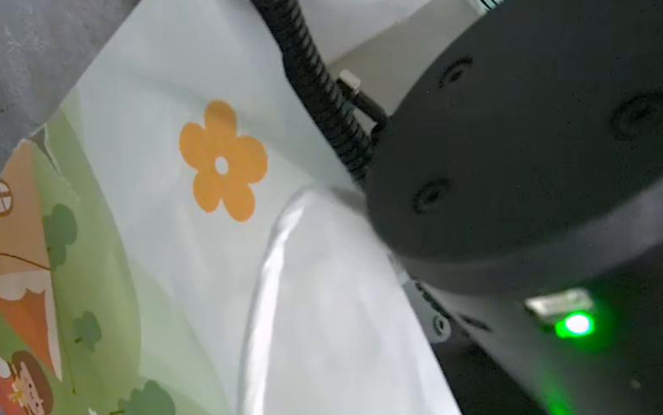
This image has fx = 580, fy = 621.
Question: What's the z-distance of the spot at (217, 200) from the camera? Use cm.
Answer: Its depth is about 13.3 cm.

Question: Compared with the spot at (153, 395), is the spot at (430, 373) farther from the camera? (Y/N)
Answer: N.

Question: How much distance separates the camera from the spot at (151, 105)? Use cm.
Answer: Roughly 14.0 cm.

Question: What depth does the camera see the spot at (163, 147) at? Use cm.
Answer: It's about 14.0 cm away.

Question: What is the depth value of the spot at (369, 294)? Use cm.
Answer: 11.2 cm from the camera.

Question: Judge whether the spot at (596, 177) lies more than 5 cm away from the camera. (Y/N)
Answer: Y.

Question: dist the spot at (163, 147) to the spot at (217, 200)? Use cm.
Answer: About 2.1 cm.

